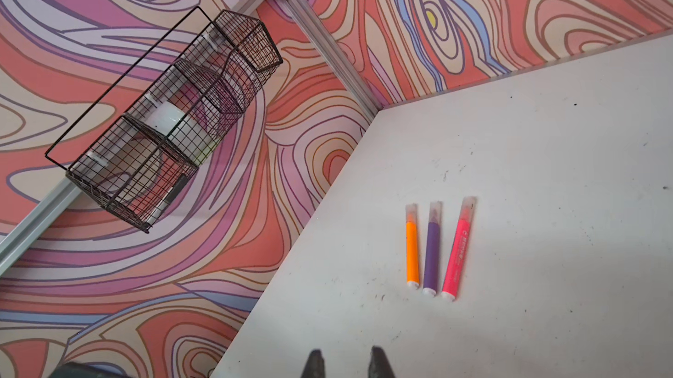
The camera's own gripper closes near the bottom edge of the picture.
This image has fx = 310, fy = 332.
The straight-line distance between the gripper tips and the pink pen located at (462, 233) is 0.323m.
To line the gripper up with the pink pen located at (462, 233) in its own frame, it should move 0.152m right and 0.129m down.
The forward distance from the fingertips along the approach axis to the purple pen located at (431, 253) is 0.255m.
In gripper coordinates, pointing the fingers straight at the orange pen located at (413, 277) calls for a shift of 0.093m right and 0.180m down.
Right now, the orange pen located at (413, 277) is 0.313m from the gripper tips.
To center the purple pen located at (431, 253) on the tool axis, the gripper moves 0.118m right and 0.157m down.
